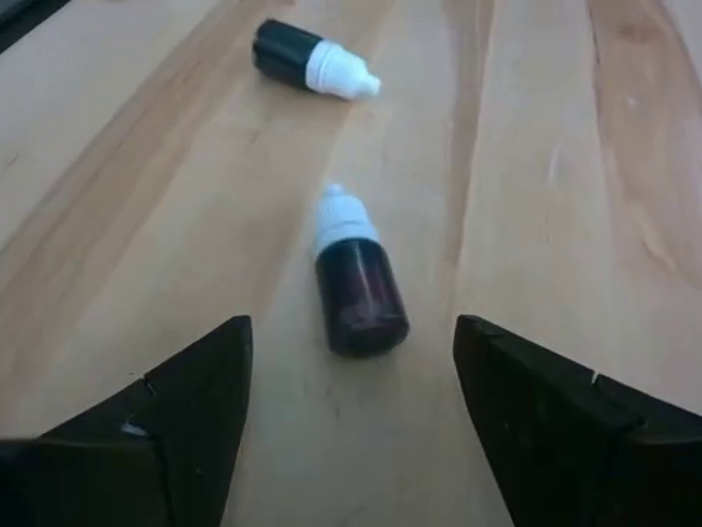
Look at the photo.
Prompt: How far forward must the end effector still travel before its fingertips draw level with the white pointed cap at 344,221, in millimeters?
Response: The white pointed cap at 344,221: 19 mm.

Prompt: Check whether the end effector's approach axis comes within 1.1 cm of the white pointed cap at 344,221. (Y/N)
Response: N.

